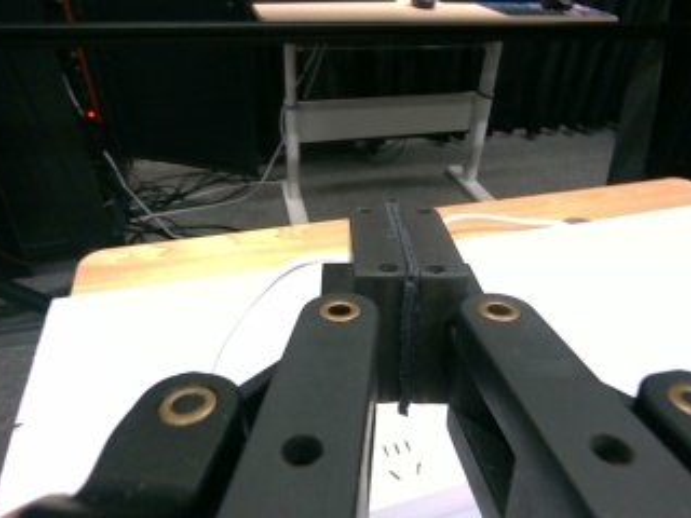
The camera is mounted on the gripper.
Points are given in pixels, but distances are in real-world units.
the spot at pixel (327, 178) → the spot at pixel (249, 350) length: 190.5 cm
camera depth of the spot at pixel (16, 85): 124.5 cm
estimated depth of the spot at pixel (510, 305): 7.8 cm
depth separation the spot at pixel (527, 359) to the spot at pixel (184, 35): 93.1 cm
nearer to lens (the spot at pixel (39, 471) / the spot at pixel (249, 350)): the spot at pixel (39, 471)
